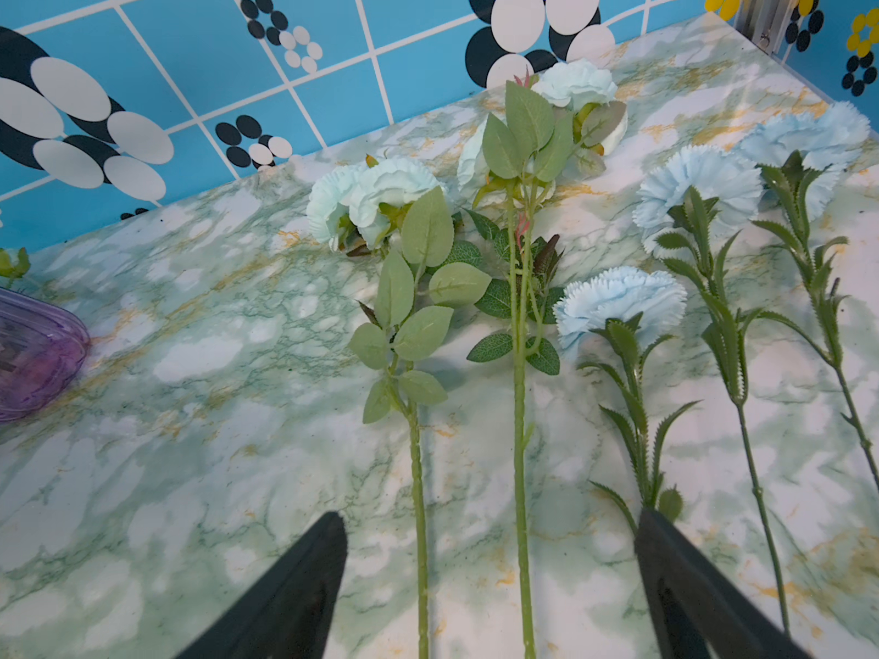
In the left-right direction, the blue bloom @ x=623, y=291 is displaced from the claw by 73 millimetres right.
Distance from the fingertips to the long green stem @ x=758, y=492: 141 millimetres.
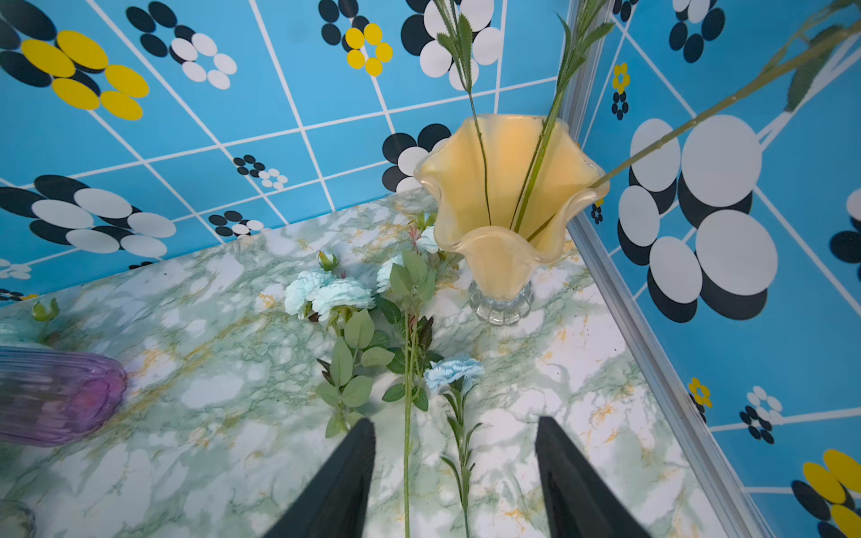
In the left-right direction, the blue bloom @ x=455, y=368 is displaced from the claw by 8 millimetres right.
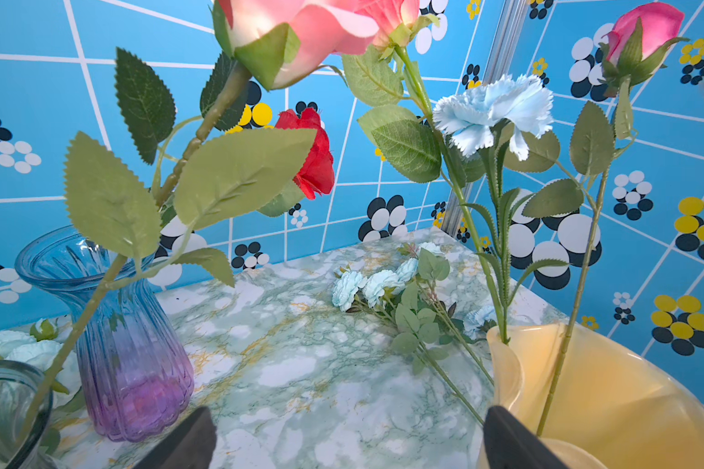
In the left-right direction, the red rose @ x=315, y=178 is displaced from the claw by 25 millimetres left.
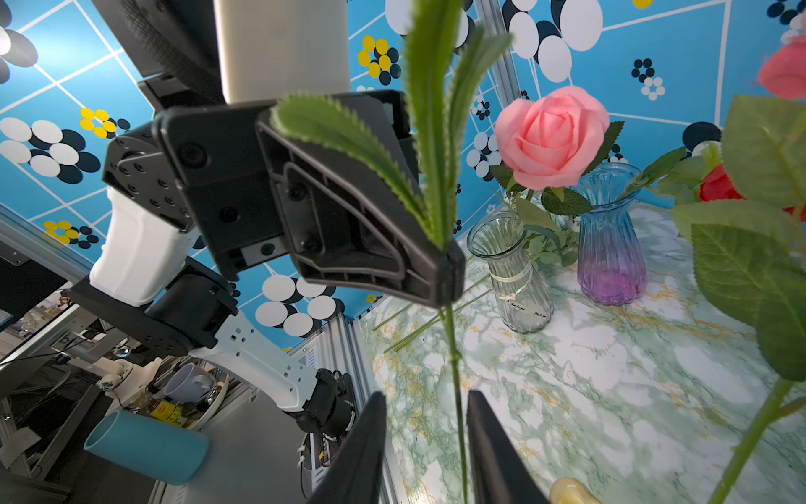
In the left-right direction, the red rose @ x=718, y=187 is displaced from the claw by 228 millimetres right.
